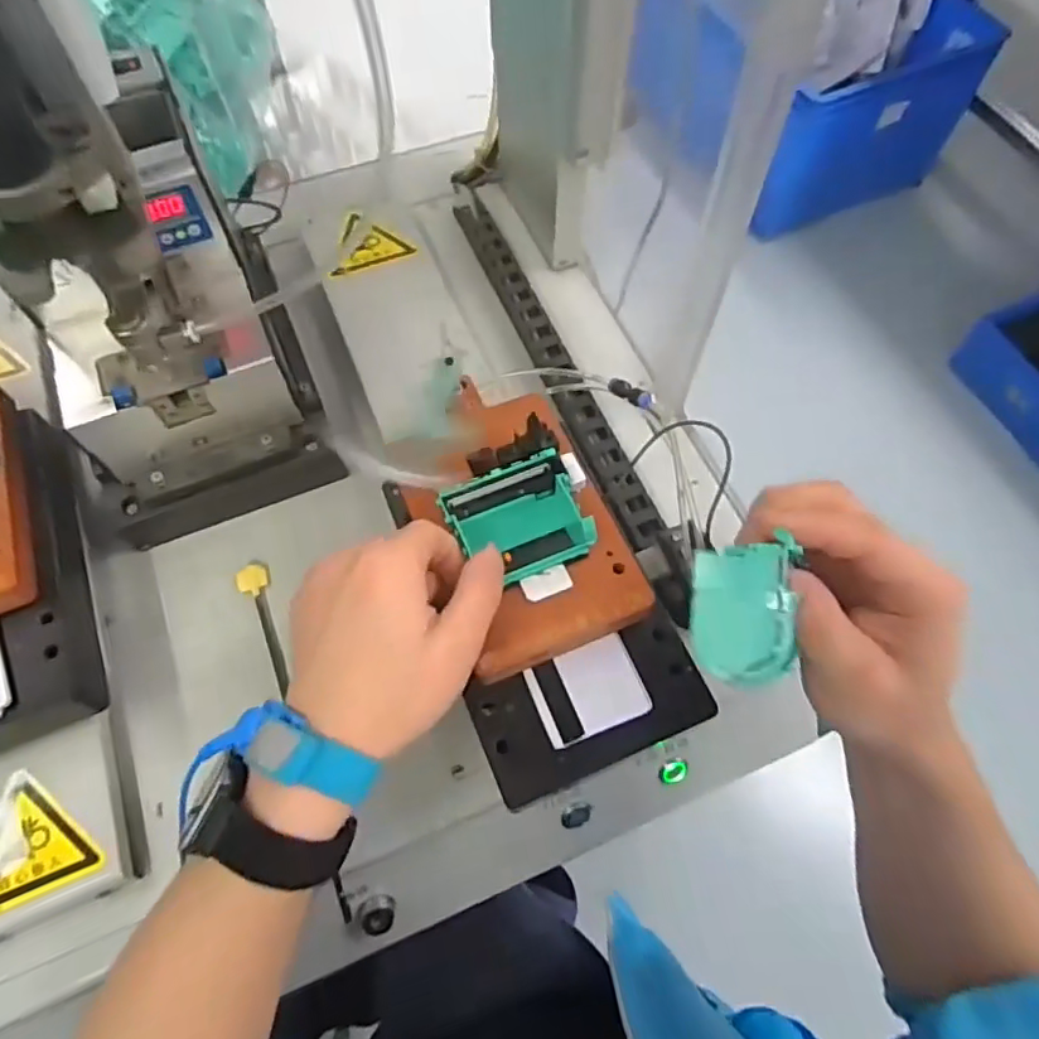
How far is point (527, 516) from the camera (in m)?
0.36
